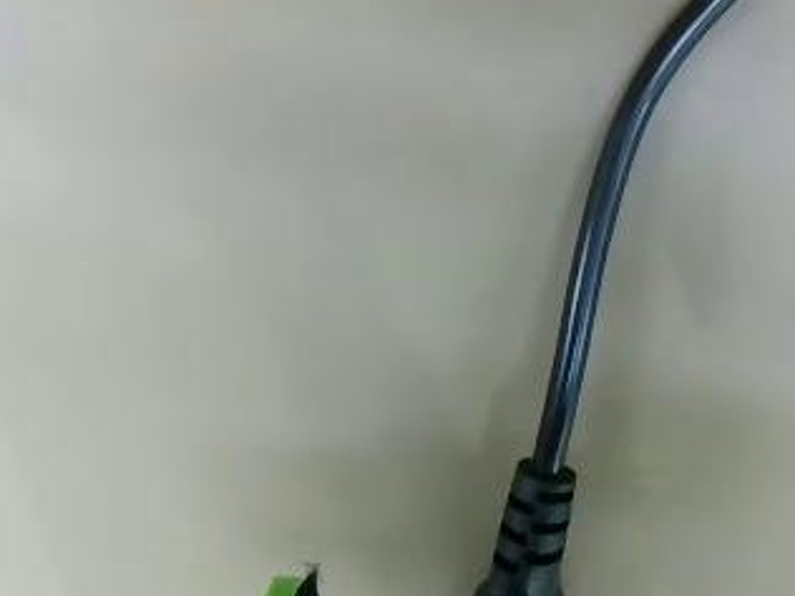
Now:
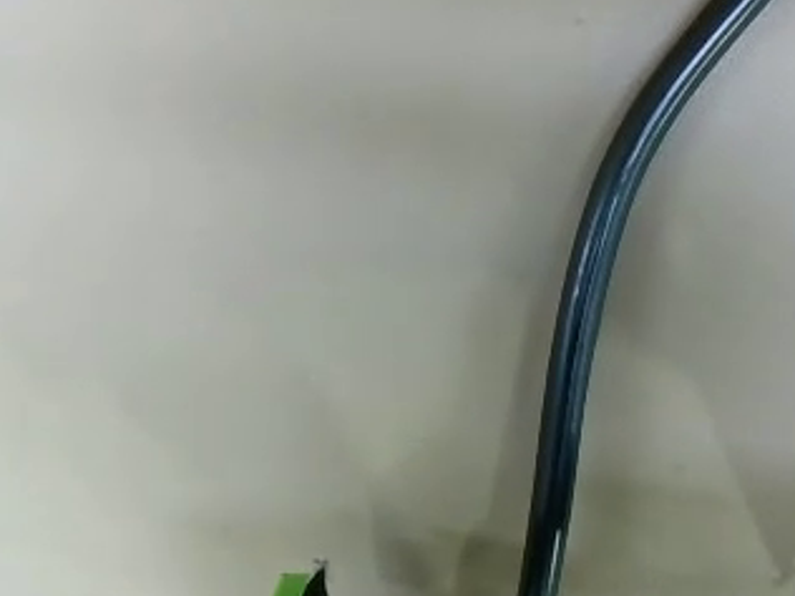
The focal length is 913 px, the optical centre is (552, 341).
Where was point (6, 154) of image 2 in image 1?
[143, 53]
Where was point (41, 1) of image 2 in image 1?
out of view
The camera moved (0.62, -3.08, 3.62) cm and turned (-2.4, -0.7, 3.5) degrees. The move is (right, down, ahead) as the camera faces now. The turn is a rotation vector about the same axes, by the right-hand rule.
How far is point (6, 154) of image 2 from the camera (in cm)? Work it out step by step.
Same point in image 1: (143, 53)
Lens distortion: too large to triangulate
Depth by eye ≈ 13.6 cm
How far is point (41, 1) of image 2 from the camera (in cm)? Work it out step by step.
Same point in image 1: out of view, so can't triangulate
Depth by eye ≈ 12.7 cm
